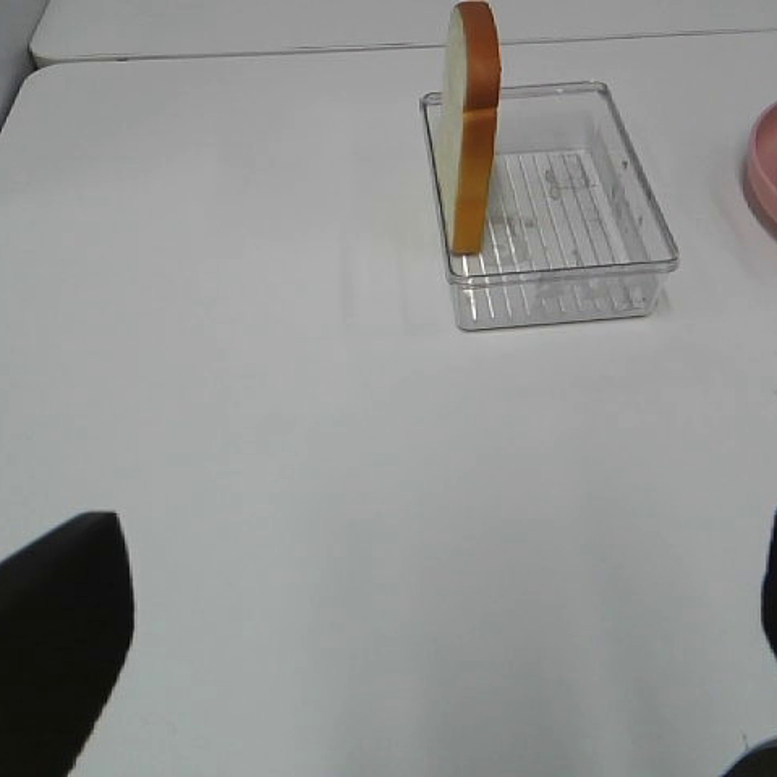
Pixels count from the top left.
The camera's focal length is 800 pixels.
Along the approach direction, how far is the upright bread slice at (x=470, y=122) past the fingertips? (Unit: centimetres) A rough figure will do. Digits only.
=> 37
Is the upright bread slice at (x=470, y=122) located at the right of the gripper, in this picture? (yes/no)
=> Yes
